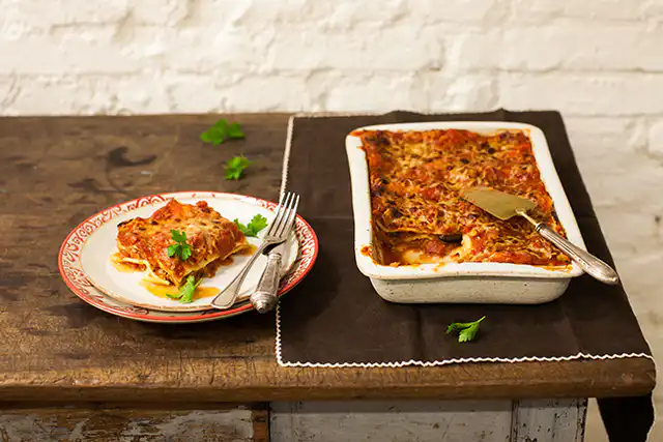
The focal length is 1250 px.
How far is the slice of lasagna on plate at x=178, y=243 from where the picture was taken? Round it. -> 1.3 metres, roughly.
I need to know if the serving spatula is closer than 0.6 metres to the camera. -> No
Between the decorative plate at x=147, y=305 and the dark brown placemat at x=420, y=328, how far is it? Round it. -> Somewhere around 0.3 metres.
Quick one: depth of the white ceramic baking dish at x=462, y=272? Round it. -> About 1.2 metres.
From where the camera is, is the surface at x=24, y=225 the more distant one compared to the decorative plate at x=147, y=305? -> Yes
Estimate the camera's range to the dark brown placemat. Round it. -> Approximately 1.2 metres.
